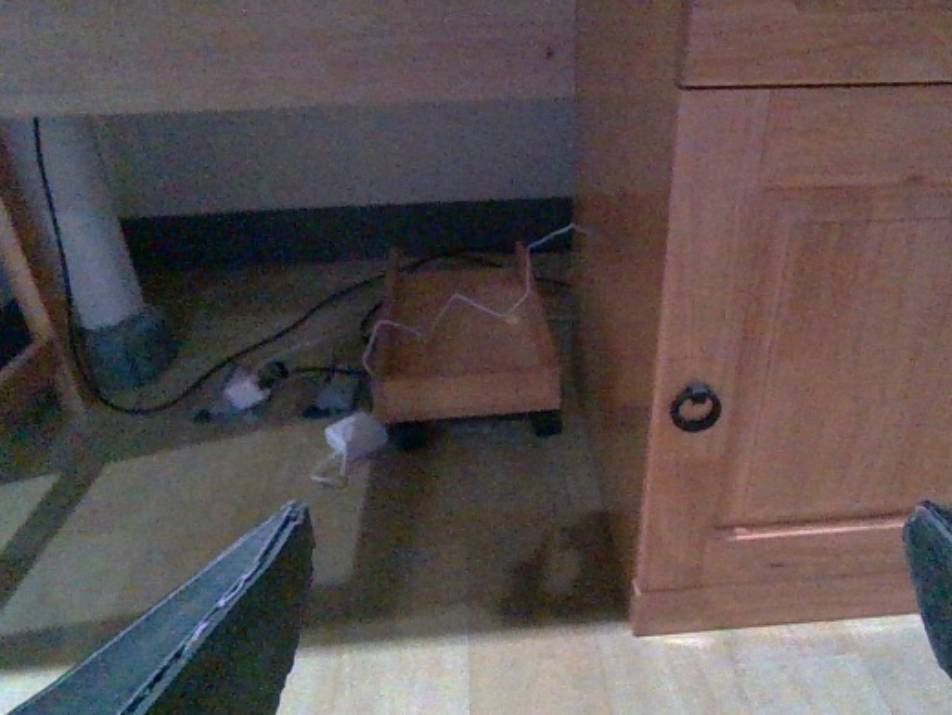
The remaining forward travel before the fingers are even with the drawer @ (801, 0) is 41.3 cm.
Lining my fingers up with the drawer @ (801, 0) takes a sideways move of 14.6 cm to the right.
Judging by the wrist camera, the tool tip reaches alignment with the drawer @ (801, 0) by moving up.
